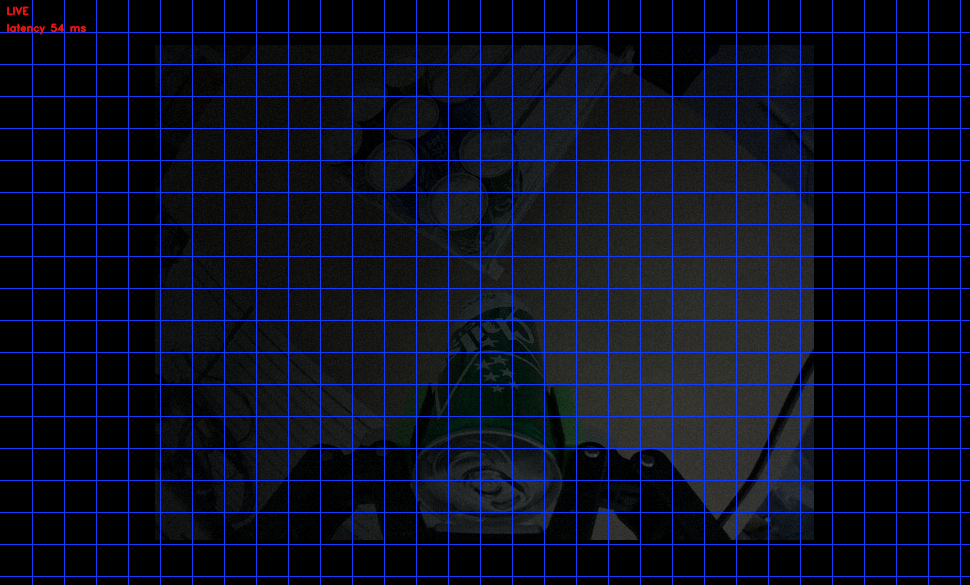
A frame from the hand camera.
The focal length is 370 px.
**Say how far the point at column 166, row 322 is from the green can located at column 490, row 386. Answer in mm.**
About 741 mm.

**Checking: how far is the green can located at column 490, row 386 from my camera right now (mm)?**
About 122 mm.

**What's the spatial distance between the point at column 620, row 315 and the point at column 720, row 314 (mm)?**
About 140 mm.

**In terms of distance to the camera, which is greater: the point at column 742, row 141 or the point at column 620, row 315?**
The point at column 742, row 141.

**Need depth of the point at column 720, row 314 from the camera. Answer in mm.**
About 403 mm.

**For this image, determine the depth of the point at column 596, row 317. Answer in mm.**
About 422 mm.

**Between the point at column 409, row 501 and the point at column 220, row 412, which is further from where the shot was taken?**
The point at column 220, row 412.

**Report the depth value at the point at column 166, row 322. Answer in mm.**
About 531 mm.

